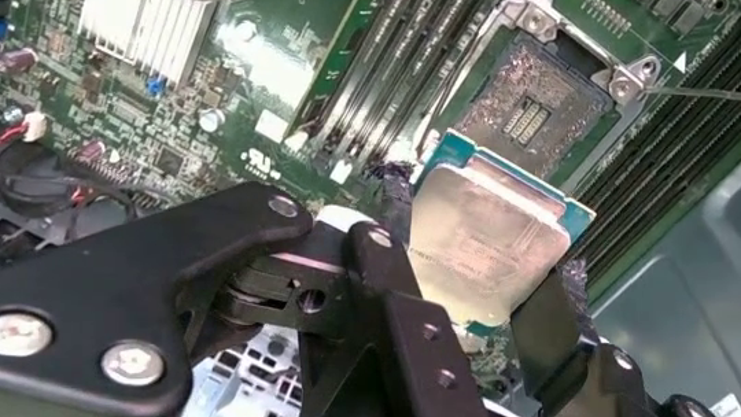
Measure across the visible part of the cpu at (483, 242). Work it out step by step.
True size ~ 4.2 cm
Edge pixels: (411, 199), (542, 277)
Size in pixels = sqrt((542 - 411)**2 + (277 - 199)**2) = 152 px
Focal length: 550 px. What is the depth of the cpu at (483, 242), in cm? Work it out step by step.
Distance from the camera = focal length * true size / size in pixels = 550 * 4.2 / 152 = 15.2 cm
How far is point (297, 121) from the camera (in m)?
0.220
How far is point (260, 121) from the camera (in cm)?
25.2
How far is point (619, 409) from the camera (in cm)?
9.7
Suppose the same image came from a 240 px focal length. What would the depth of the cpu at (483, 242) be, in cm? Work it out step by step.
Distance from the camera = focal length * true size / size in pixels = 240 * 4.2 / 152 = 6.6 cm
